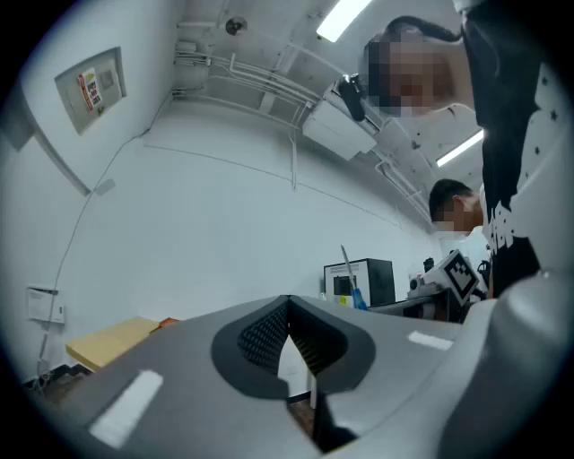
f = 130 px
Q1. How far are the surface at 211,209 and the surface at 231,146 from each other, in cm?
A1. ~78.4 centimeters

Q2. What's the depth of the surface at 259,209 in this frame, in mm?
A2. ~1136 millimeters

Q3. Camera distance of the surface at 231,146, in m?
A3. ~1.255 meters

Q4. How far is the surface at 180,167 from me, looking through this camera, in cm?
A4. ~95.1 centimeters

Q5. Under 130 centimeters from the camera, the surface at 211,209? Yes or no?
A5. Yes

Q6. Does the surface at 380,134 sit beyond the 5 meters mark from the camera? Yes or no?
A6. No

